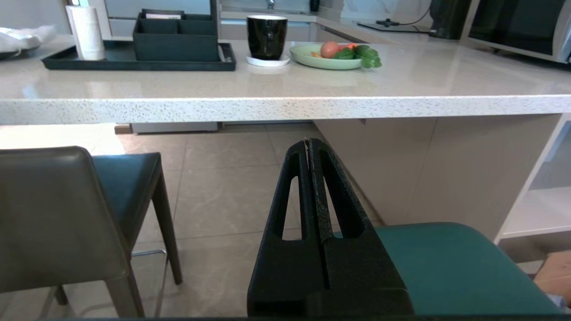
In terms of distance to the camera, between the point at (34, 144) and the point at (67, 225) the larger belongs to the point at (34, 144).
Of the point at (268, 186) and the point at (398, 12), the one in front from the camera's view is the point at (268, 186).
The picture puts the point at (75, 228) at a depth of 47.7 centimetres.
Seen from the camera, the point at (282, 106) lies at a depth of 50.7 centimetres.
